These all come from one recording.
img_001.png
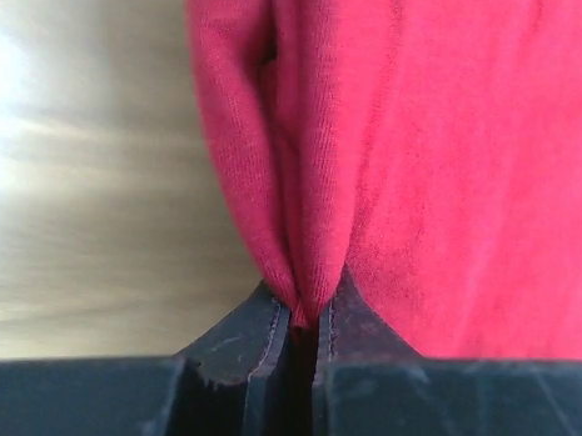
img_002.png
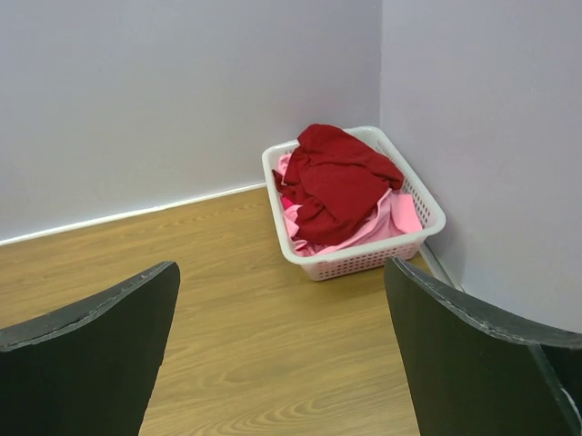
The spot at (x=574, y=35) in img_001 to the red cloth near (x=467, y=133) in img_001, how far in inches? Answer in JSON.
{"answer_in": 2.4}
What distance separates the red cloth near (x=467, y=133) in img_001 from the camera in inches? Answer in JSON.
{"answer_in": 6.9}
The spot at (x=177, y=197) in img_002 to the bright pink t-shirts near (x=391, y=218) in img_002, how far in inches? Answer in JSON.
{"answer_in": 20.6}
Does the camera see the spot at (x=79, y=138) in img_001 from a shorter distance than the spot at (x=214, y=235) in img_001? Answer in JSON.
{"answer": true}
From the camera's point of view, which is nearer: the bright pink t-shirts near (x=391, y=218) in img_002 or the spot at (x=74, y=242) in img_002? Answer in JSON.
{"answer": "bright pink t-shirts near (x=391, y=218) in img_002"}
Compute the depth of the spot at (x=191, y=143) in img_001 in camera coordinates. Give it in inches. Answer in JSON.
{"answer_in": 5.8}
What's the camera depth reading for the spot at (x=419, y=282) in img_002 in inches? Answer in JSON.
{"answer_in": 4.4}
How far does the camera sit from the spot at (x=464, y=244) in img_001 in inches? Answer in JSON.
{"answer_in": 7.4}
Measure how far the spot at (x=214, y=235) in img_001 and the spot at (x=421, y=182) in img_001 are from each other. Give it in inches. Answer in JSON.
{"answer_in": 2.9}
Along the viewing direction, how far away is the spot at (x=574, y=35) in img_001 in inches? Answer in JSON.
{"answer_in": 7.2}
